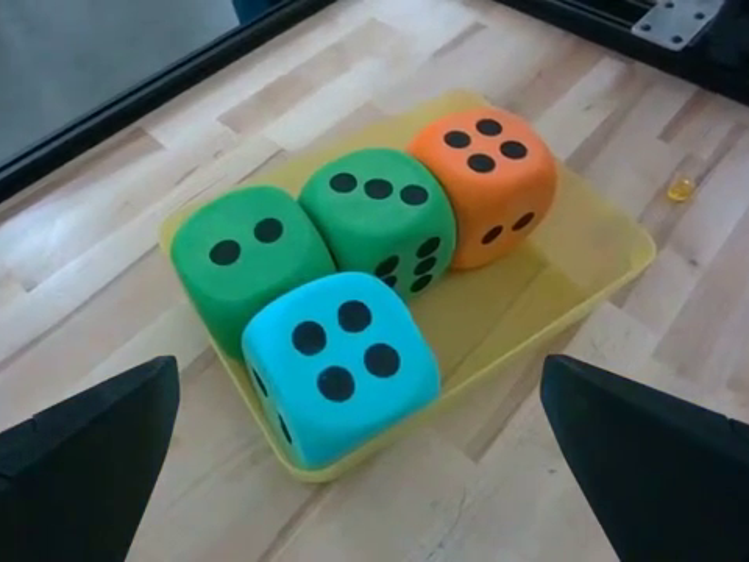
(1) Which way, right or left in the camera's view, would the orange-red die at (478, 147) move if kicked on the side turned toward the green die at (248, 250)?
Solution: Right
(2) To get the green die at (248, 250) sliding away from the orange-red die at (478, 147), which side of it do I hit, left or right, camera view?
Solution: Right
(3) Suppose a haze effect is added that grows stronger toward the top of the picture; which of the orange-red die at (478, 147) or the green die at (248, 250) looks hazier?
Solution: The orange-red die
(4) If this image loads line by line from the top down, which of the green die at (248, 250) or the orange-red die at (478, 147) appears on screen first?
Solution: The orange-red die
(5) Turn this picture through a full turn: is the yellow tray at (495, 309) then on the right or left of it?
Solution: Right
